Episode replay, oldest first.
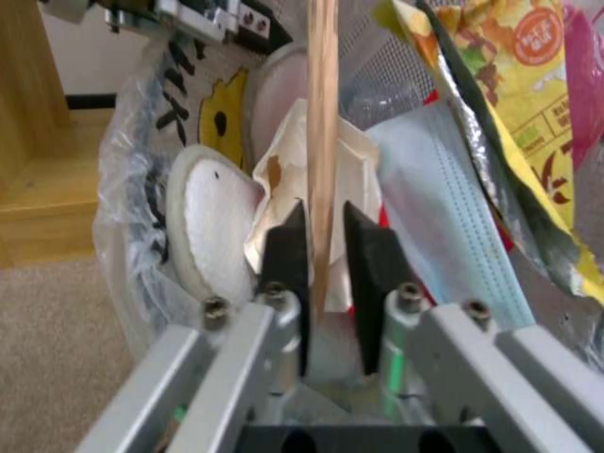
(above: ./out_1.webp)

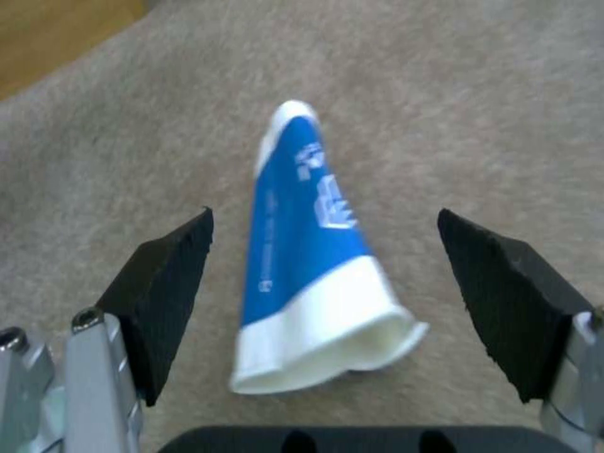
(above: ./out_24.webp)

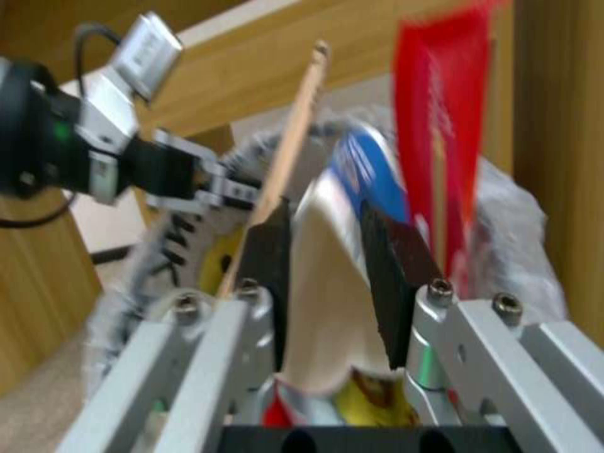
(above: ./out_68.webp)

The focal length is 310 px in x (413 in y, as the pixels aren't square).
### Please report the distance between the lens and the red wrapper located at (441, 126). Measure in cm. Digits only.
12.0

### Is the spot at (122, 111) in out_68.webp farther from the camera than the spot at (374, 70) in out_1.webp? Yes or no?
No

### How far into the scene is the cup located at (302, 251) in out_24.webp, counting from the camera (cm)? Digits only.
14.9

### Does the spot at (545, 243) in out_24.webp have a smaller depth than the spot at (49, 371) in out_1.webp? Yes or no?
Yes

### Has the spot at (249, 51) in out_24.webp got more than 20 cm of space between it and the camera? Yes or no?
Yes

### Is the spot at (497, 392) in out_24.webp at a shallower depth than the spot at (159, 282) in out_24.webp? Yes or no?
No

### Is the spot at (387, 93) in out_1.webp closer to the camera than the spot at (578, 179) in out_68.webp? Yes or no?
Yes

